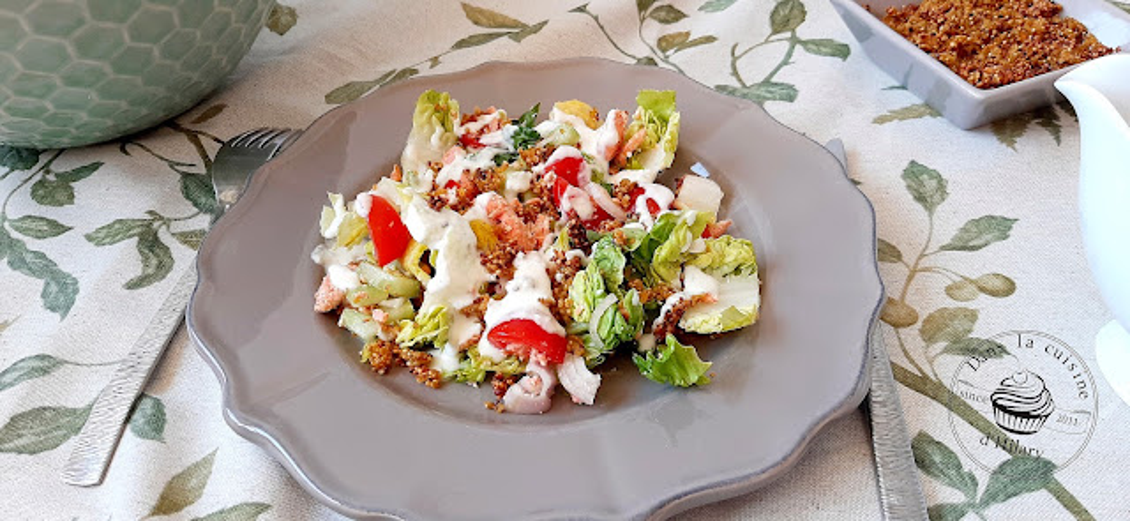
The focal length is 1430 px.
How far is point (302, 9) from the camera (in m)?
0.819
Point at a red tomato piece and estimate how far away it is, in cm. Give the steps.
Location: (528, 339)
Opposite edges: (491, 331), (565, 350)
Span in pixels = √((565 - 491)² + (350 - 331)²) = 76 px
Physical span ≈ 2.9 cm
Depth = focal length · physical span / span in pixels = 1430 · 2.9 / 76 = 54.6 cm
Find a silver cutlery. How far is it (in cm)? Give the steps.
Location: (165, 320)
Opposite edges: (73, 483), (263, 129)
Span in pixels = √((263 - 73)² + (483 - 129)²) = 402 px
Physical span ≈ 16.3 cm
Depth = focal length · physical span / span in pixels = 1430 · 16.3 / 402 = 58.0 cm
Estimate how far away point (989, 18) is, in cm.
71.9
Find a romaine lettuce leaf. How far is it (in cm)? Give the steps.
Location: (431, 131)
Opposite edges: (414, 170), (445, 92)
Span in pixels = √((445 - 414)² + (170 - 92)²) = 84 px
Physical span ≈ 3.7 cm
Depth = focal length · physical span / span in pixels = 1430 · 3.7 / 84 = 63.0 cm
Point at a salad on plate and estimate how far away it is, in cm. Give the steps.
Location: (537, 253)
Opposite edges: (311, 256), (753, 249)
Span in pixels = √((753 - 311)² + (256 - 249)²) = 442 px
Physical span ≈ 17.8 cm
Depth = focal length · physical span / span in pixels = 1430 · 17.8 / 442 = 57.6 cm
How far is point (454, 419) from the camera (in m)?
0.537
